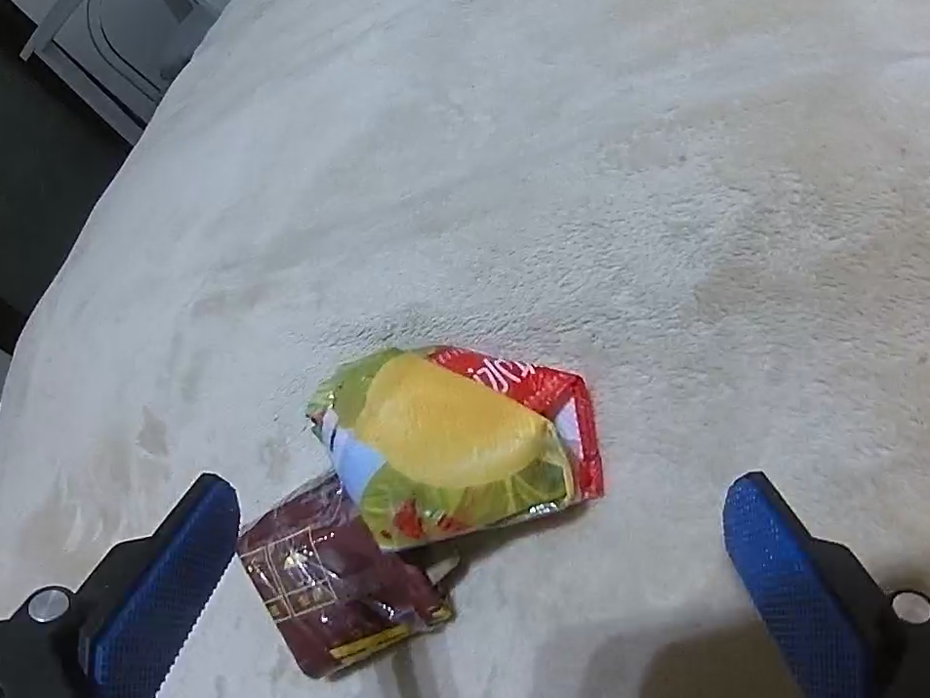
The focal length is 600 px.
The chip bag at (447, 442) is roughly 47 millimetres across.
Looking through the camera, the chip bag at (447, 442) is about 136 millimetres away.
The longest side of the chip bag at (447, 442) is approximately 66 millimetres.
